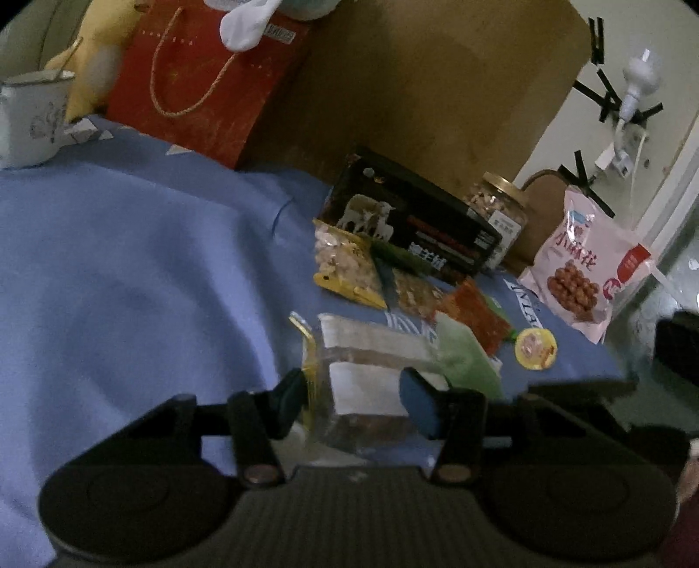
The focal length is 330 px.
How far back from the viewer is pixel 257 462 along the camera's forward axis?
6.3 cm

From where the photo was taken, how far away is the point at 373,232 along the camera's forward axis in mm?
338

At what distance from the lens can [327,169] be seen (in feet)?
1.54

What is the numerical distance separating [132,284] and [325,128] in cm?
38.0

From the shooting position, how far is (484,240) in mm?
346

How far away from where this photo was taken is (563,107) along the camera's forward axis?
16.39 inches

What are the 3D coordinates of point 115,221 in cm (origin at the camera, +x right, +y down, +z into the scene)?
(-16.8, -5.5, 17.7)

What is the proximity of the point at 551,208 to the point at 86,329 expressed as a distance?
2.182 ft

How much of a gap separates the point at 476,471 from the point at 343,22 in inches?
19.82

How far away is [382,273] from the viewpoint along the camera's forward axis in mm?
300

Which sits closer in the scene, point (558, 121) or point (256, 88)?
point (256, 88)

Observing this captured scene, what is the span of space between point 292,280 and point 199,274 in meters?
0.07

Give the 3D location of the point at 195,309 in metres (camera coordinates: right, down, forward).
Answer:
(-0.089, 0.005, 0.165)

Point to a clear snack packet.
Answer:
(371,380)

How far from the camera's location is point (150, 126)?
0.28 meters

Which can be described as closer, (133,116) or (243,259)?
(243,259)

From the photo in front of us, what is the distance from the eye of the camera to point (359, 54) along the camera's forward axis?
364 mm

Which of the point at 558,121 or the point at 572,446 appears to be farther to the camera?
the point at 558,121
